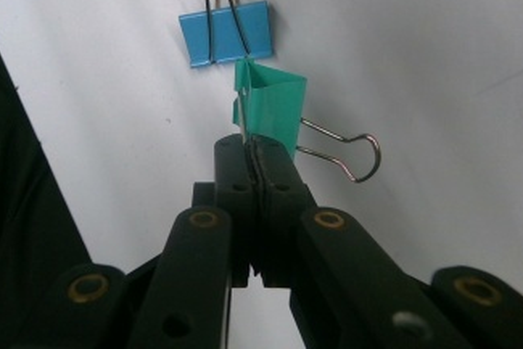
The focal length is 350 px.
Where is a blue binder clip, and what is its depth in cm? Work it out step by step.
Position in the image: (227, 32)
Edges: (179, 17), (266, 5)
Apparent span = √((266 - 179)² + (17 - 5)²) = 88 px
Real span ≈ 4.1 cm
Distance from the camera = focal length × real span / apparent span = 350 × 4.1 / 88 = 16.3 cm
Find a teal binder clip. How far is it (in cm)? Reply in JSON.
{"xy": [277, 95], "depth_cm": 12.3}
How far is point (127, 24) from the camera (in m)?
0.193
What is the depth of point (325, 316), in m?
0.062
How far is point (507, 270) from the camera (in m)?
0.153
